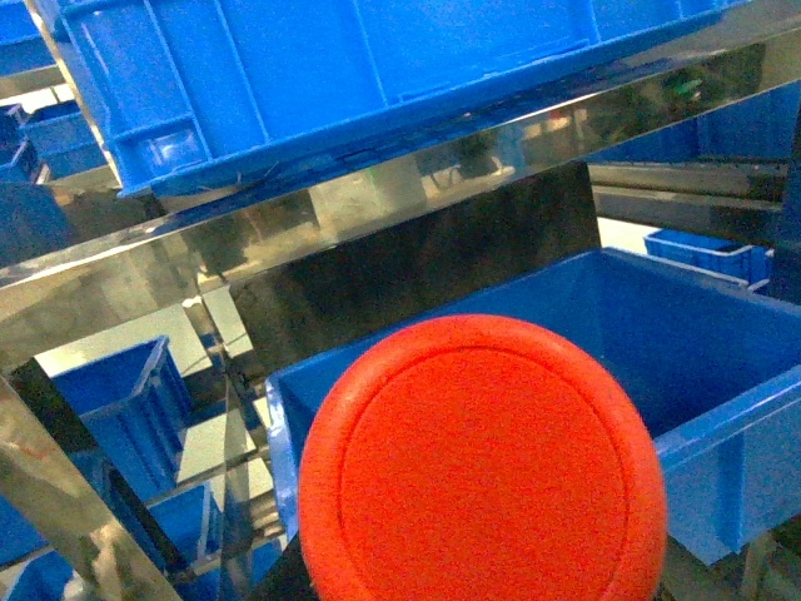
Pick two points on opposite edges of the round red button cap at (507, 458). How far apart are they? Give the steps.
Actual span ≈ 4.7 cm
Endpoints: (303, 458), (657, 458)
Span in the image = 657 - 303 = 354 px
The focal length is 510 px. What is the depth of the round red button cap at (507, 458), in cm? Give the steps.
Depth = focal length × actual span / span in the image = 510 × 4.7 / 354 = 6.8 cm
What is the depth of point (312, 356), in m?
0.616
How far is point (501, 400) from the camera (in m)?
0.066
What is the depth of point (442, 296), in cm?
64.9
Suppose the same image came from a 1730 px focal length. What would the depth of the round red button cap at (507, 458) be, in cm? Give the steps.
Depth = focal length × actual span / span in the image = 1730 × 4.7 / 354 = 23.0 cm
